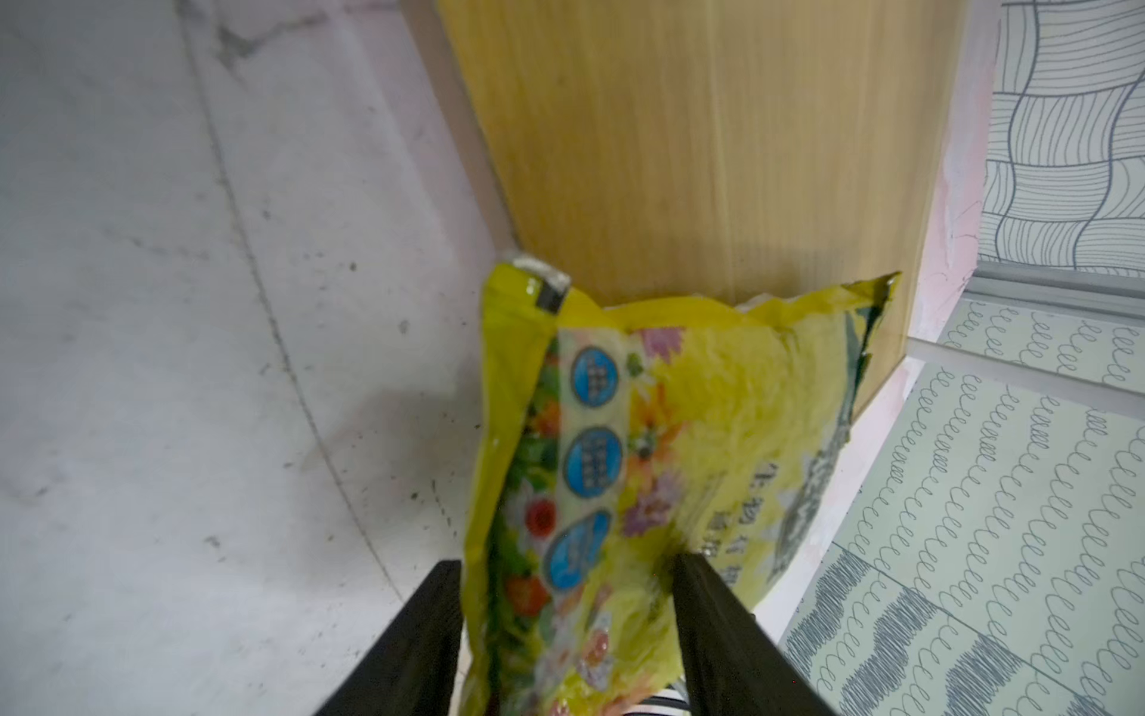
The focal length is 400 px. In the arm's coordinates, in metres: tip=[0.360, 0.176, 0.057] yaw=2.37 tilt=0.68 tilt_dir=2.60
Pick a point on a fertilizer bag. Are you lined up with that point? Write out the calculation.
Fertilizer bag: at (669, 434)
Going straight down, the gripper lands at: (569, 579)
Offset right in the image ≈ 0.013 m
Offset up in the image ≈ 0.039 m
Image right, in the arm's axes = (cos(yaw), sin(yaw)) = (cos(2.37), sin(2.37)) = (-0.717, 0.697)
Image up, in the arm's axes = (-sin(yaw), cos(yaw)) = (-0.697, -0.717)
Move = offset right × image right + offset up × image up = 0.013 × (-0.717, 0.697) + 0.039 × (-0.697, -0.717) = (-0.037, -0.019) m
New position = tip + move = (0.360, 0.176) + (-0.037, -0.019) = (0.323, 0.157) m
Distance to move = √((-0.037)² + (-0.019)²) = 0.042 m
Lined up (within 0.02 m)? 0.042 ≥ 0.02, so no
